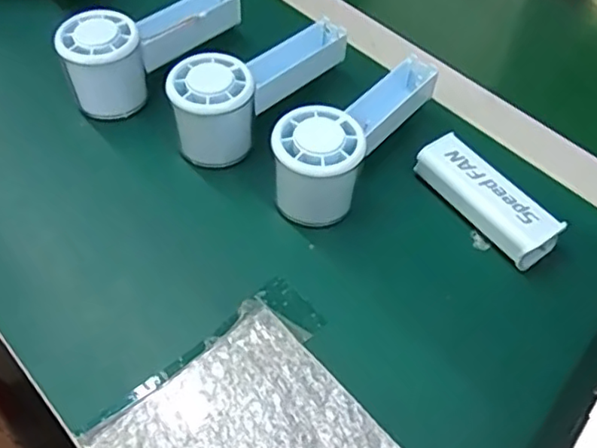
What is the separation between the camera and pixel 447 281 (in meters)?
0.402

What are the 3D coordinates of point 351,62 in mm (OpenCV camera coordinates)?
(43, -129, 488)

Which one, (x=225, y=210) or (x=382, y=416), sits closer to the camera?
(x=382, y=416)

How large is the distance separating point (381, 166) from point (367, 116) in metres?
0.037

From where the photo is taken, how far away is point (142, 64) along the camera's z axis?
1.475ft

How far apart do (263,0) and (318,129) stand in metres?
0.212

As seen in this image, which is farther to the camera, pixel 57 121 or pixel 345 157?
pixel 57 121

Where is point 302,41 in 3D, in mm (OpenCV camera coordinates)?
(3, -137, 458)

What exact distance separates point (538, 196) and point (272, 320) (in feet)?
0.661

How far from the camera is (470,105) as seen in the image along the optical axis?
458 millimetres

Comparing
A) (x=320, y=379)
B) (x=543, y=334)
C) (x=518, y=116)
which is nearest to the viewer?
(x=320, y=379)

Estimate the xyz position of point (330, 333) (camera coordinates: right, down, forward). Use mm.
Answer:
(21, 74, 407)

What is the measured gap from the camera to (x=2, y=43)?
18.80 inches

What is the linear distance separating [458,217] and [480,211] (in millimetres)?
19

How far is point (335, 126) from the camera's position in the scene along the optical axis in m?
0.378

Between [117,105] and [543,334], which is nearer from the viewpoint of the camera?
[543,334]

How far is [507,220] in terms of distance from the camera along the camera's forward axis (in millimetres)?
383

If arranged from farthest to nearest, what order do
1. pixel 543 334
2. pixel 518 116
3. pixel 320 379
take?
pixel 518 116, pixel 543 334, pixel 320 379

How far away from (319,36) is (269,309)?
0.729ft

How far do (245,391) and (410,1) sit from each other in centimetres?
204.9

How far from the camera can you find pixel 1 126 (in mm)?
457

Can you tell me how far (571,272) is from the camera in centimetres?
38.9

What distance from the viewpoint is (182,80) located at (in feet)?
1.310
